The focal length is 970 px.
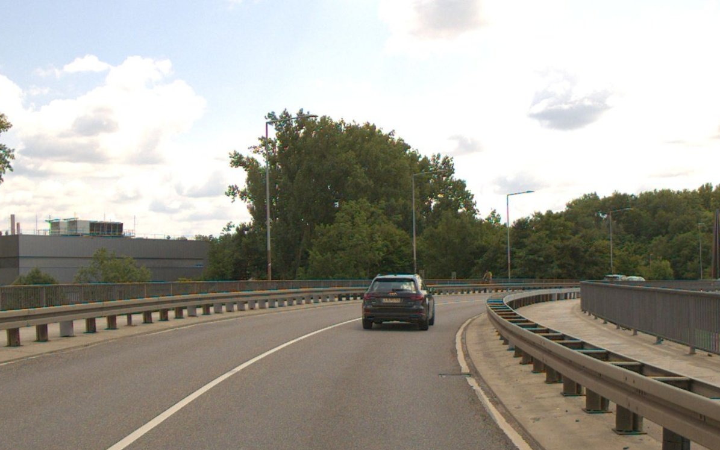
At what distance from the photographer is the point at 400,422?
10.1 meters

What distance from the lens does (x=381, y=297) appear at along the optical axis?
24975mm

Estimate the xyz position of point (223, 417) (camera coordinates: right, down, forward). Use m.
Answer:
(-1.45, 1.94, 10.19)

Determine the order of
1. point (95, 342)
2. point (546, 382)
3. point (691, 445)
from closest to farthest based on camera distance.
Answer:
point (691, 445)
point (546, 382)
point (95, 342)

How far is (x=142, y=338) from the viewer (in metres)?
21.2

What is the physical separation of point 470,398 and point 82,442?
17.4ft

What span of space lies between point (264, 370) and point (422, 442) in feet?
20.8

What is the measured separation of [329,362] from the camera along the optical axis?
16.3 metres

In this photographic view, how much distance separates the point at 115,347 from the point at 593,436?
12.4 metres

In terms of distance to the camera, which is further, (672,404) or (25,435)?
(25,435)

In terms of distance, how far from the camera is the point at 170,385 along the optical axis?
1290 centimetres

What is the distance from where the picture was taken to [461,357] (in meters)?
17.7

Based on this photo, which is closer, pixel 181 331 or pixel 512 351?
pixel 512 351

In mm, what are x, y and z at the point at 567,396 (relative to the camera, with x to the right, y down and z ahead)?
(2407, 1892, 11267)

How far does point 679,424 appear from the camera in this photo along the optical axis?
6.61 meters

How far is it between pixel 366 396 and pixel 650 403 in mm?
5215

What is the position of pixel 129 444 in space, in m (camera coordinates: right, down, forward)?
(-2.04, 1.85, 8.46)

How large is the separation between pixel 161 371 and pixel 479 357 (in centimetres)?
569

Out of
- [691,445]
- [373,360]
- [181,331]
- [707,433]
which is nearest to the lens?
[707,433]

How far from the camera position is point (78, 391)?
1204 cm

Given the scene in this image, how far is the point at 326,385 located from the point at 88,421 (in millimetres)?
4160

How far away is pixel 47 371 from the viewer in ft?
48.6

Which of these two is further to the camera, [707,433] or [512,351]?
[512,351]
